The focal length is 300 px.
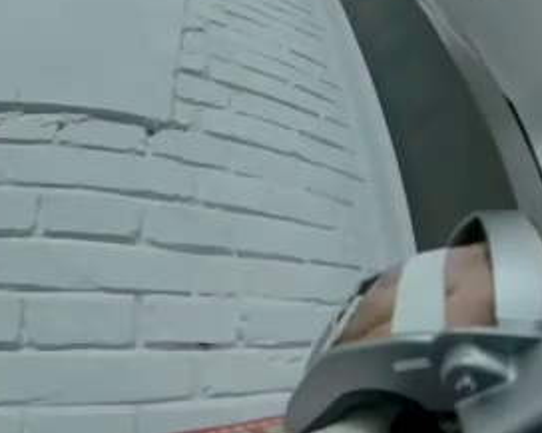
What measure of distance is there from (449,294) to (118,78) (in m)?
0.509

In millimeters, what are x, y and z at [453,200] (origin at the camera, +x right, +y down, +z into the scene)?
(326, -43, 525)

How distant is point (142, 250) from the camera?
13.71 inches

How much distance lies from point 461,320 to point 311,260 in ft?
1.243

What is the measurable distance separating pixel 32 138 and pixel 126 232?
0.184m

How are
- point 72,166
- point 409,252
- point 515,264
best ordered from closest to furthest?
point 515,264 → point 72,166 → point 409,252

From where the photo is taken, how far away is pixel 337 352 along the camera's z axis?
0.113 m

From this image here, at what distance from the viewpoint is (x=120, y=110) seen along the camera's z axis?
0.418m

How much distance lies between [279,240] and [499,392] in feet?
1.296

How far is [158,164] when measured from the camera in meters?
0.412

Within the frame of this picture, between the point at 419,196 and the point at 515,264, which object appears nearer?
the point at 515,264

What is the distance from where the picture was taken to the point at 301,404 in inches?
5.08

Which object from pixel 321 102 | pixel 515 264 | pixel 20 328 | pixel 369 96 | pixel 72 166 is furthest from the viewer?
pixel 369 96

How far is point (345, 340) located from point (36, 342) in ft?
1.029

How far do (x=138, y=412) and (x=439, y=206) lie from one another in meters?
0.590

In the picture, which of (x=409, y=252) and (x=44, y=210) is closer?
(x=44, y=210)

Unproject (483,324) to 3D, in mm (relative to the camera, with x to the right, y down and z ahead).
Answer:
(72, 31, 87)

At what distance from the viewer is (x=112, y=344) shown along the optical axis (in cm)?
28.2

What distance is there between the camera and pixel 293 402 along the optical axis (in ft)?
0.433

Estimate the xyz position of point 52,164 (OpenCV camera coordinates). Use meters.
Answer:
(-0.268, -0.081, 0.339)

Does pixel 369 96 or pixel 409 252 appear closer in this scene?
pixel 409 252

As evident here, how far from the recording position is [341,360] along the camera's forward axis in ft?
0.368

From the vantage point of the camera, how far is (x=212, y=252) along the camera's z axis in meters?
0.394
